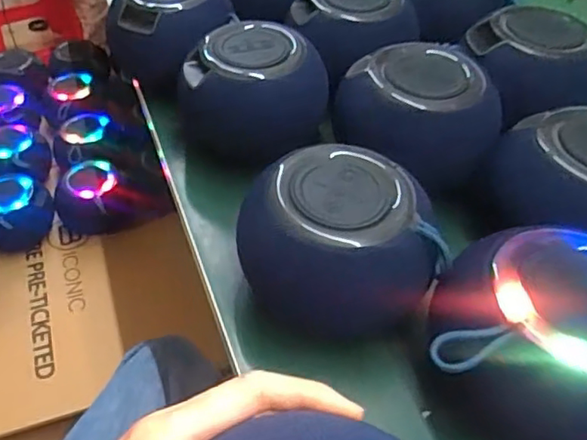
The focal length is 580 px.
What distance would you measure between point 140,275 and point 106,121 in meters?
0.32

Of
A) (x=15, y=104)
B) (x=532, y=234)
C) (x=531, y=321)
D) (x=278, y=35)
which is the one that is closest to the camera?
(x=531, y=321)

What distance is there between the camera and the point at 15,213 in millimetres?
906

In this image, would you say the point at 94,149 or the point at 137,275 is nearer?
the point at 137,275

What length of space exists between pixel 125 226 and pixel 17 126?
285 mm

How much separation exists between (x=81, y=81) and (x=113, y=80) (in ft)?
0.33

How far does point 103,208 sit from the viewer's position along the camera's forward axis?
91.6cm

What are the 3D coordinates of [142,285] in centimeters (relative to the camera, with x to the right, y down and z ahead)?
(-23.7, 10.1, 88.7)

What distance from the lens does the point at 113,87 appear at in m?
1.18

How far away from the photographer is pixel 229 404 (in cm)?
24.2

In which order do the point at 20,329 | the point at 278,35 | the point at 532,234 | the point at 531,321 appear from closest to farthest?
the point at 531,321 → the point at 532,234 → the point at 278,35 → the point at 20,329

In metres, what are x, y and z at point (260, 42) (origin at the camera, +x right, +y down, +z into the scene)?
(-0.030, -0.155, 0.492)

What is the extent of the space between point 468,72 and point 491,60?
0.06 metres

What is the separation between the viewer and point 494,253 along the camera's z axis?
36.3 centimetres

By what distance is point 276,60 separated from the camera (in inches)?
18.52

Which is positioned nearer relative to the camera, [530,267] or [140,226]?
[530,267]

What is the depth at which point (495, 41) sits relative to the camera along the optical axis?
1.709 ft

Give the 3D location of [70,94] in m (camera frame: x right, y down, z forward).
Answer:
(-0.444, -0.249, 1.088)

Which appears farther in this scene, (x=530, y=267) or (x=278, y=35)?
(x=278, y=35)

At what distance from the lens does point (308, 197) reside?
0.37 metres

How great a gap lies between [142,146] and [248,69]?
58.4 centimetres

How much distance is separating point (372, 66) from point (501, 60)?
120 mm

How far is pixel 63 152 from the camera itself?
3.331ft
